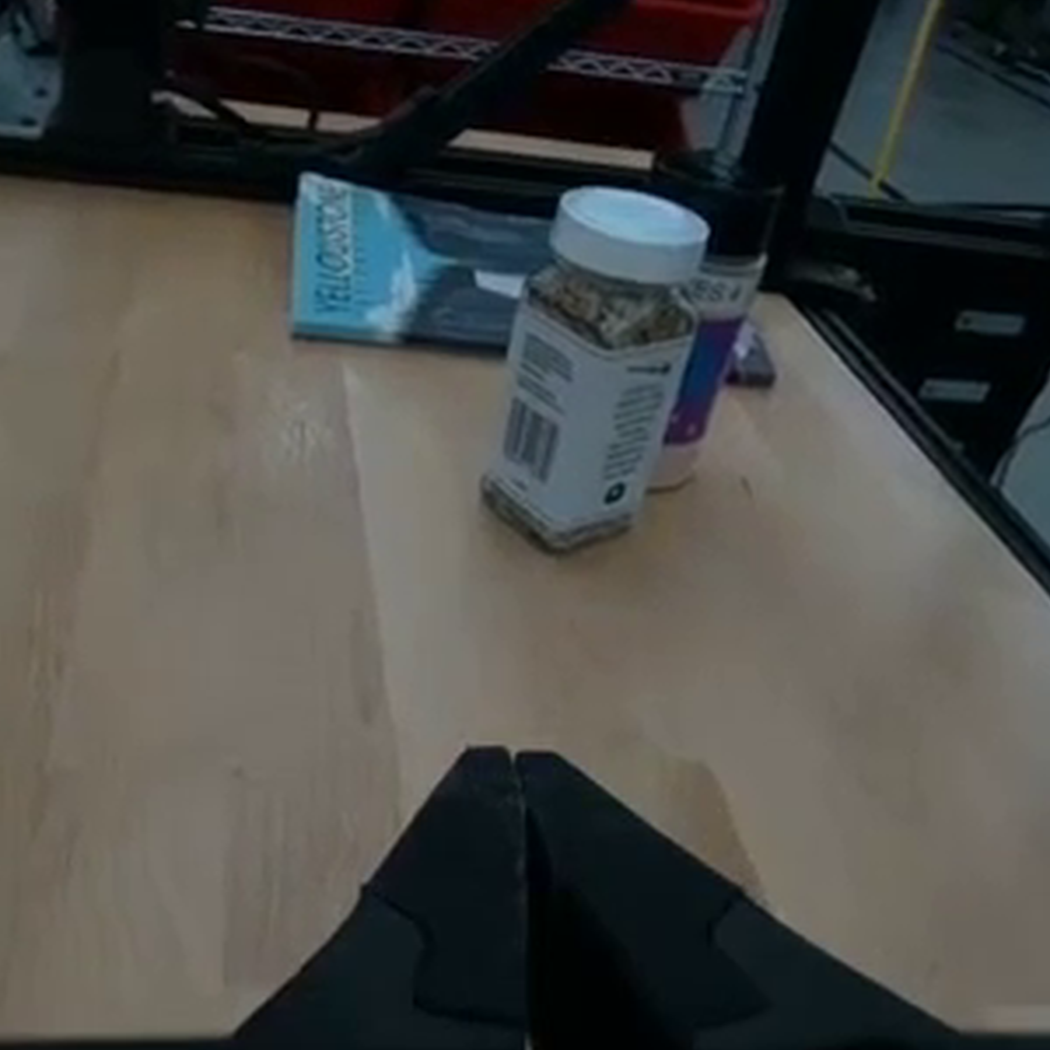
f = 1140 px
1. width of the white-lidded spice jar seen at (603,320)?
That'd be about 0.052 m.
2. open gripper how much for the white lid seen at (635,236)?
Maybe 0.042 m.
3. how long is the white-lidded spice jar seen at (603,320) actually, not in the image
About 0.111 m, I think.
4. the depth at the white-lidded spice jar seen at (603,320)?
The camera is 0.332 m from the white-lidded spice jar seen at (603,320).
